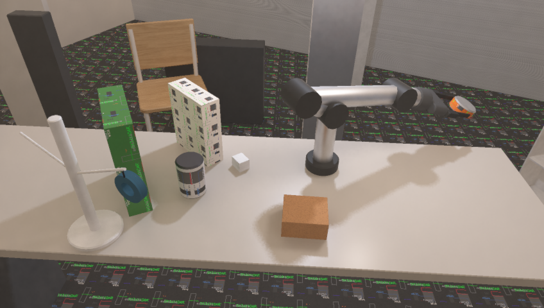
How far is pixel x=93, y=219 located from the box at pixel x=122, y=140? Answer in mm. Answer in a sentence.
The distance of pixel x=93, y=219 from the box at pixel x=122, y=140 is about 210 mm.
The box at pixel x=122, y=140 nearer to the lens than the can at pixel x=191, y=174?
Yep
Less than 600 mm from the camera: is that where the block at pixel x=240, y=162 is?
Nope
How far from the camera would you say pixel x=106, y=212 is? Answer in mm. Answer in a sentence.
Pixel x=106, y=212 appears at a camera distance of 953 mm.
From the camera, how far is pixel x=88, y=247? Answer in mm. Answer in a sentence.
From the look of it, pixel x=88, y=247 is 863 mm from the camera.
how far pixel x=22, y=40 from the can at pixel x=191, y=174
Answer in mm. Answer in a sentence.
The straight-line distance between pixel x=22, y=40 and the can at pixel x=191, y=174 is 1283 mm.
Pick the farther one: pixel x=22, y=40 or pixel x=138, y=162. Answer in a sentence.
Of pixel x=22, y=40 and pixel x=138, y=162, the one farther from the camera is pixel x=22, y=40.
